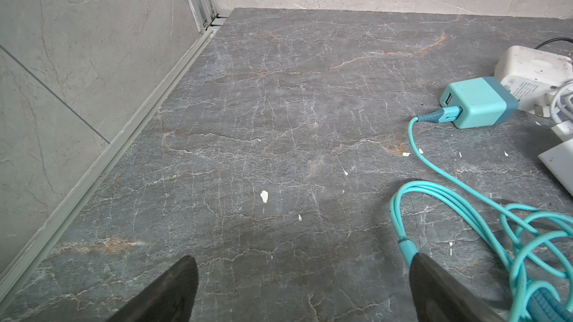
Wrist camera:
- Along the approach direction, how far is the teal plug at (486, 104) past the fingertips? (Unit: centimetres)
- 12.6 centimetres
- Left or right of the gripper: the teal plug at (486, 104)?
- right
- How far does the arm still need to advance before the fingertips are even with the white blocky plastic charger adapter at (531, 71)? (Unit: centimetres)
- 15.5 centimetres
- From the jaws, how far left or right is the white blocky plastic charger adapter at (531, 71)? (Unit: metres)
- right: 0.219 metres
